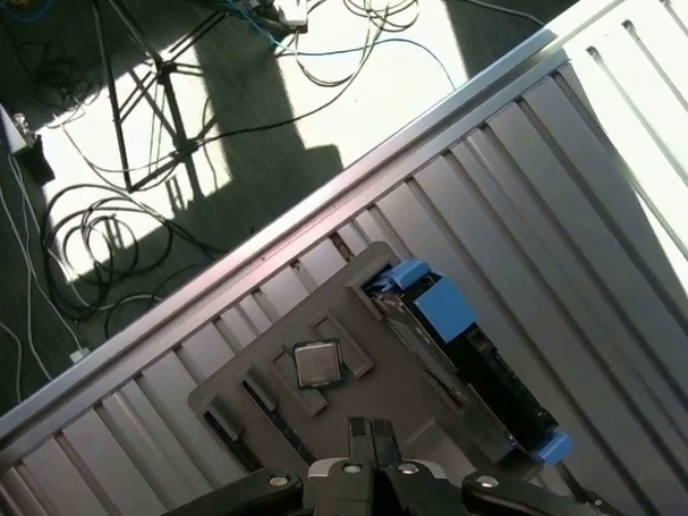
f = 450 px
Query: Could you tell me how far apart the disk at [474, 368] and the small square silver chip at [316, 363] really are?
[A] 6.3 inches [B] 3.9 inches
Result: [A]
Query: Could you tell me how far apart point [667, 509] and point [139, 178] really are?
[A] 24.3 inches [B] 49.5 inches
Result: [B]
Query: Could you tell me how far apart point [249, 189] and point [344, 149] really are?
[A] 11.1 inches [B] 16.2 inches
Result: [A]
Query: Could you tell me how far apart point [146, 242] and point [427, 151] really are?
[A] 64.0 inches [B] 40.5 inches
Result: [B]
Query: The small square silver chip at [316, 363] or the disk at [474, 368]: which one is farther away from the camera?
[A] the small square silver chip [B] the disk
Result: [A]
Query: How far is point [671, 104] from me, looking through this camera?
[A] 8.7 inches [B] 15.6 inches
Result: [B]
